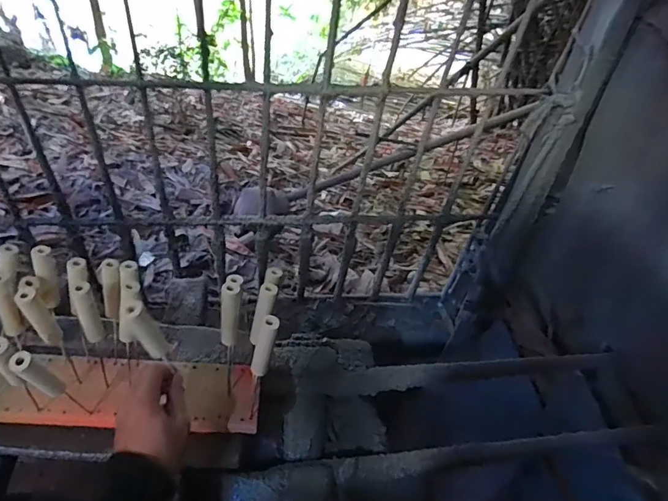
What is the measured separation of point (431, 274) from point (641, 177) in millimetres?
1944

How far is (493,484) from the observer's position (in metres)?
1.042

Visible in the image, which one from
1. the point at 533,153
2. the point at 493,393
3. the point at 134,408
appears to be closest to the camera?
the point at 134,408

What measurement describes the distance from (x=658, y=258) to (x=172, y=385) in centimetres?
71.0

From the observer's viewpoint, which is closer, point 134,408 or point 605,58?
point 134,408

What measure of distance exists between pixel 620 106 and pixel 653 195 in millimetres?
164

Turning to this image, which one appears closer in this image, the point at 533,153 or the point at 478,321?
the point at 533,153

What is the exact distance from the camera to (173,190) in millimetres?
2576

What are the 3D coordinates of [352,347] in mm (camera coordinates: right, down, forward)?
(31, 171, 823)

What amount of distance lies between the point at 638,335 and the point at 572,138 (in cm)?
34.8

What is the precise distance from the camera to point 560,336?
1001mm

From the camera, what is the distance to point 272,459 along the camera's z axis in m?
0.720

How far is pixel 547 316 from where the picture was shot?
1040mm

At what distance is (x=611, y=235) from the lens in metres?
0.849

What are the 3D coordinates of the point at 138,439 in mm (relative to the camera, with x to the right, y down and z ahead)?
(-193, 186, 443)

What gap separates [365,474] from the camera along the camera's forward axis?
638 millimetres

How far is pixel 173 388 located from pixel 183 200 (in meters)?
2.171

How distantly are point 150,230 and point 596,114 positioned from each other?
1.929 m

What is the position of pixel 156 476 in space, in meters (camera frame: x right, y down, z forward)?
(-0.174, 0.221, 0.442)

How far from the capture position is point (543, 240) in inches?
41.14

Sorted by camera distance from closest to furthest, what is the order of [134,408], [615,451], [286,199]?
[134,408] → [615,451] → [286,199]

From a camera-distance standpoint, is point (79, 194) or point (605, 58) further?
point (79, 194)

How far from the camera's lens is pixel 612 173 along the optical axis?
0.841 metres
